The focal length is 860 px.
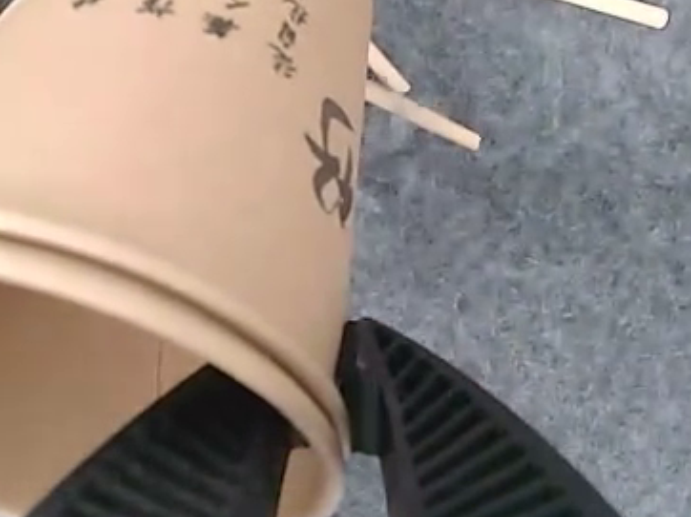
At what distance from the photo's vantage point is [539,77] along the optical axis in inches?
9.58

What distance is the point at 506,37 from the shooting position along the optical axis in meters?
0.240

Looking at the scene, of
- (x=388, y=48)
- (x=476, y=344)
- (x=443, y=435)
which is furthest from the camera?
(x=476, y=344)

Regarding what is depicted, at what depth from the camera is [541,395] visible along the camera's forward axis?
10.49 inches

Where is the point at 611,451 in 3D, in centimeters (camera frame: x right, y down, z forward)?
(8.5, 6.1, 27.3)

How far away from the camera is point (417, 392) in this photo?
0.111m

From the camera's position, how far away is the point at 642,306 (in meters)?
0.263

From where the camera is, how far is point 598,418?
27.0 centimetres

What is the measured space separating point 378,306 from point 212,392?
0.479 feet

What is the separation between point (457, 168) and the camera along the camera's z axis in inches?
9.73

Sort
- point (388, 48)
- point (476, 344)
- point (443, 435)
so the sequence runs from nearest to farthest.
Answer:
point (443, 435)
point (388, 48)
point (476, 344)

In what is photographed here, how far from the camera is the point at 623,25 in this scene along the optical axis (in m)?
0.242

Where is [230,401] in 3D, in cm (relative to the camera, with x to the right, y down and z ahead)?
(-1.4, 1.8, 10.9)

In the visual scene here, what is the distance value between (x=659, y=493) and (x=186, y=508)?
0.225m

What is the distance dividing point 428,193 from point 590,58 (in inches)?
2.43

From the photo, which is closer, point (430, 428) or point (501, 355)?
point (430, 428)

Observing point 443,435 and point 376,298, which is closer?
point 443,435

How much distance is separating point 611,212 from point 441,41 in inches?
2.89

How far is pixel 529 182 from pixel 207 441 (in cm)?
16.9

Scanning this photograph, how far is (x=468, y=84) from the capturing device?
0.242m

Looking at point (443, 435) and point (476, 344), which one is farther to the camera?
point (476, 344)

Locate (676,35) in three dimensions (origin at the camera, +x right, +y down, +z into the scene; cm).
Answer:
(9.7, -6.6, 24.4)
